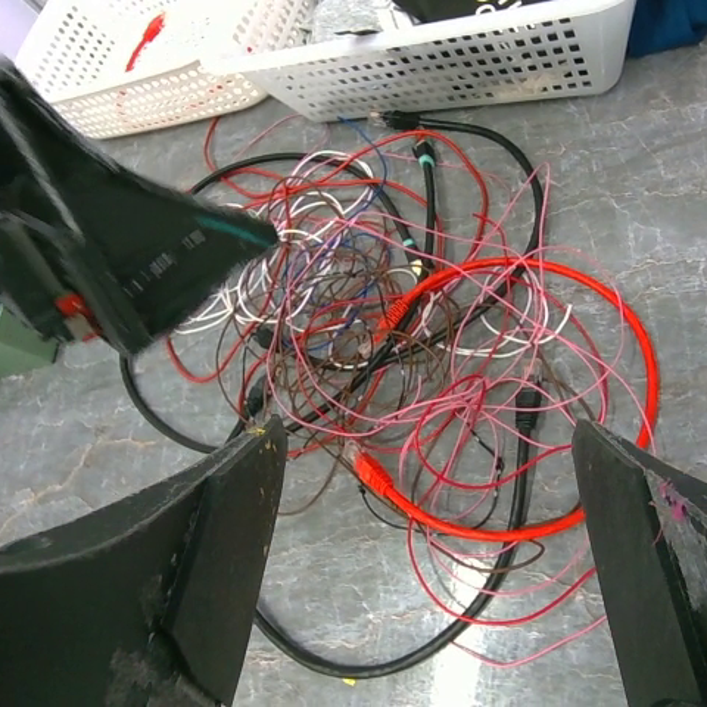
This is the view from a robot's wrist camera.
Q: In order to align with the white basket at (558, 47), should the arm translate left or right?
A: Right.
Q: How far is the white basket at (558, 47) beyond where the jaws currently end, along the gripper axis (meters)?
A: 0.298 m.
